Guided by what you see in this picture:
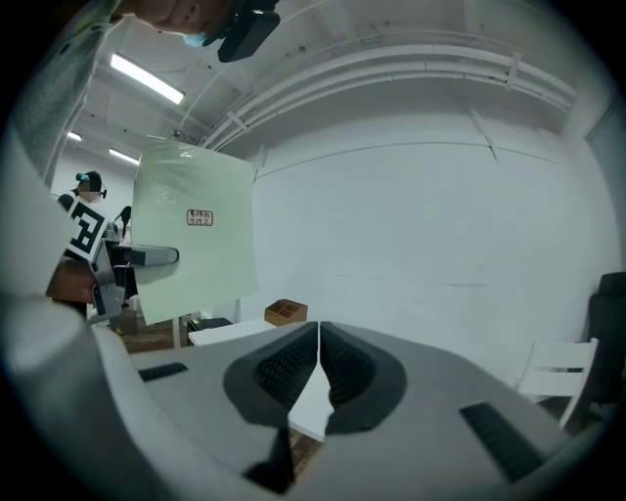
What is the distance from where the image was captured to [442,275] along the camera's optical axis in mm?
737

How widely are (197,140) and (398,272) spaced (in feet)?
12.83

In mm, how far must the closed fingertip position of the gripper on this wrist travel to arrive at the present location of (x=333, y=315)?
997

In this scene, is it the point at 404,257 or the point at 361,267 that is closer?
the point at 404,257

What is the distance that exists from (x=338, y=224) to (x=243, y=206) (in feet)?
2.85

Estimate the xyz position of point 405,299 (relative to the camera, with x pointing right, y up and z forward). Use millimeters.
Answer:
(553, -309, 816)

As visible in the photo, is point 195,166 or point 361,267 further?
point 361,267

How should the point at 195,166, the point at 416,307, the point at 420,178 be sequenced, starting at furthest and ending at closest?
the point at 420,178 > the point at 416,307 > the point at 195,166

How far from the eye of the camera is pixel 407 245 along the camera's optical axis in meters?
0.87

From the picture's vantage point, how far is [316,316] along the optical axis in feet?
3.48

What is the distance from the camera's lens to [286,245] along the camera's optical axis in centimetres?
129.6

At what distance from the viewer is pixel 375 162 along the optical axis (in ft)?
3.45

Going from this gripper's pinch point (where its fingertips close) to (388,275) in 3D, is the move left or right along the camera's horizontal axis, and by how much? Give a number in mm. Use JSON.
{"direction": "right", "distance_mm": 471}

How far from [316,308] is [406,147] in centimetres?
147.6

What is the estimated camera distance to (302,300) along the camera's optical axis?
1131 mm

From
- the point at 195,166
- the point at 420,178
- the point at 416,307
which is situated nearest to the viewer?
the point at 195,166

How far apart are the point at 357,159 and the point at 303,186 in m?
0.54

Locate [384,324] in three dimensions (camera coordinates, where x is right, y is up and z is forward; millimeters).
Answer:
(438, -475, 843)

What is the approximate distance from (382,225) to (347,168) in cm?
59.0

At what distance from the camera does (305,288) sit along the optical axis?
113.9cm

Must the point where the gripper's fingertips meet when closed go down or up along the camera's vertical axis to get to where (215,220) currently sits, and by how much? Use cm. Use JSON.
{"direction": "up", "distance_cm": 11.2}

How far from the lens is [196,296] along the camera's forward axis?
21.8 centimetres

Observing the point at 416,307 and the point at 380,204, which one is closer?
the point at 416,307

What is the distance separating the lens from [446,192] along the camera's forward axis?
78.2 cm

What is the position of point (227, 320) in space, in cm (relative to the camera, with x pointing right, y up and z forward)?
(-88.5, -69.7, 126.2)

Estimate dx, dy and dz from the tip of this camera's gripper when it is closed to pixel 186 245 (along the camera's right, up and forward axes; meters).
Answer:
(-0.221, 0.062, 0.104)

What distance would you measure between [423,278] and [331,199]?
88.8 centimetres
